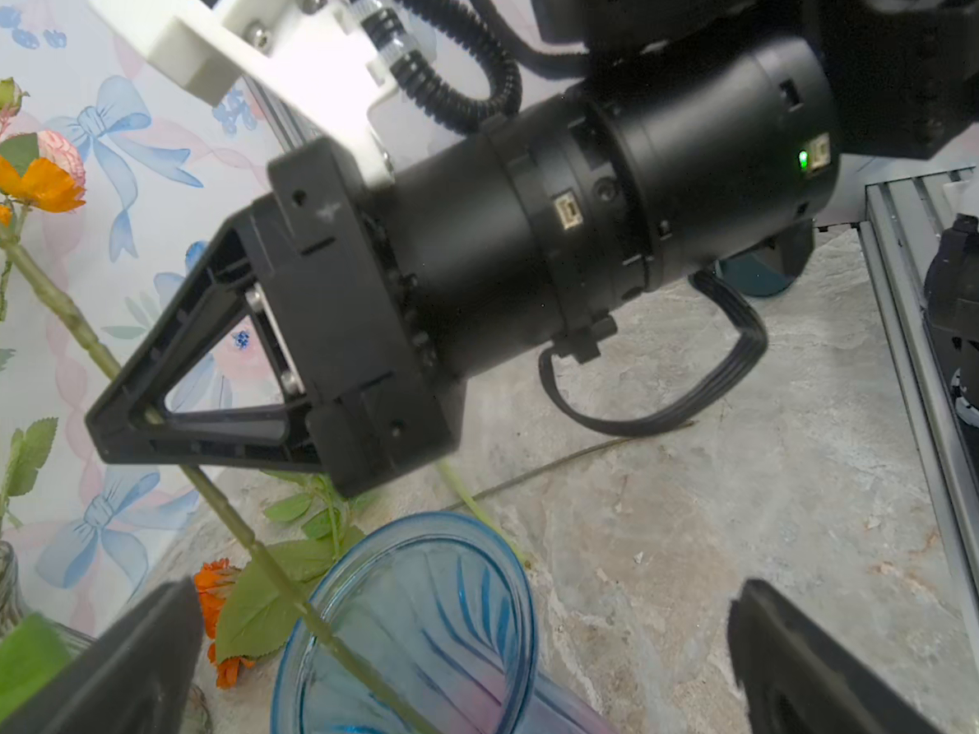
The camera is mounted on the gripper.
Estimate the gripper-frame move that brings the fingertips to the blue vase seen at column 413, row 641. (Unit: centimetres) Format: JSON Use signs: + is right and up and forward.
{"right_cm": -2.2, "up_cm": -14.0, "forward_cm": 8.3}

